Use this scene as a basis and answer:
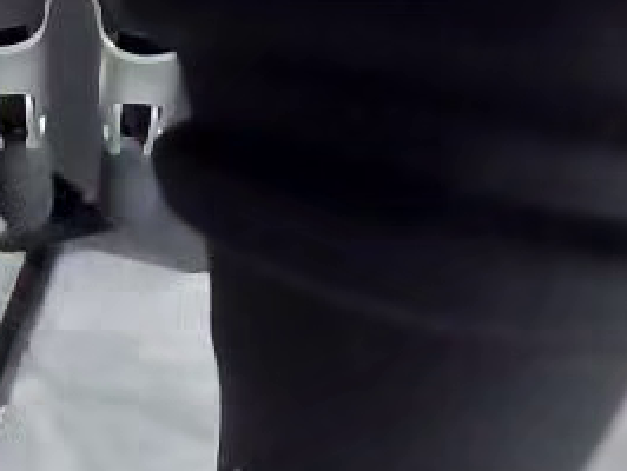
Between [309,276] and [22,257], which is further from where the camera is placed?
[22,257]

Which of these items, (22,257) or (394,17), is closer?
(394,17)

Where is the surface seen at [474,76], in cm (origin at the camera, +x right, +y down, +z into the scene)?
(1.0, -1.1, 5.4)

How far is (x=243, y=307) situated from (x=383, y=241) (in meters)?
0.02

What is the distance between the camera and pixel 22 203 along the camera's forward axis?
0.18 meters

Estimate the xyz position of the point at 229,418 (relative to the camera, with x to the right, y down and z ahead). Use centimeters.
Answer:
(-0.9, 1.9, 7.4)

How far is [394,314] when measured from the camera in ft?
0.19

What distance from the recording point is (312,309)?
0.200ft

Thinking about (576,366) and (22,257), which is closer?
(576,366)

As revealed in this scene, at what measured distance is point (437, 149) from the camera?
5.7 cm

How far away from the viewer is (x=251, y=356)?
0.07 m

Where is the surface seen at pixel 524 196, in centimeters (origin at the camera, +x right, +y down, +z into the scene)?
(1.5, -0.3, 5.7)

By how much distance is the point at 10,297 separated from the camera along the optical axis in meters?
0.72

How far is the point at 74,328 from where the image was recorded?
2.145 ft

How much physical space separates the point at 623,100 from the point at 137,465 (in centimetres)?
52.2

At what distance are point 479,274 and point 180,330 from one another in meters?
0.53

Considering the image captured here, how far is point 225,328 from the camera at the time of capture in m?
0.07

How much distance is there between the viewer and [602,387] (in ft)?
0.21

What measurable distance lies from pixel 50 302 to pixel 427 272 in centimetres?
70.1
